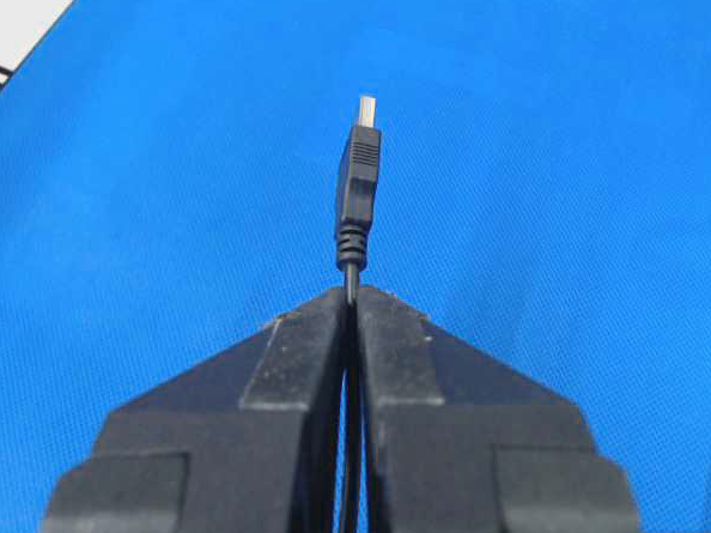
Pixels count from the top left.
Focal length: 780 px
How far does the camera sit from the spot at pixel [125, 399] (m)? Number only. 0.218
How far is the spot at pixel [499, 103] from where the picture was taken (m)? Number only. 0.267
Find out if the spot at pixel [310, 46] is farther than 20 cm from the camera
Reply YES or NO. YES.
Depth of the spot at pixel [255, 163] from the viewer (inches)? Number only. 10.1
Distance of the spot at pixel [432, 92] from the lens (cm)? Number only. 27.0
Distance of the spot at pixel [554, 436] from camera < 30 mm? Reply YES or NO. NO.
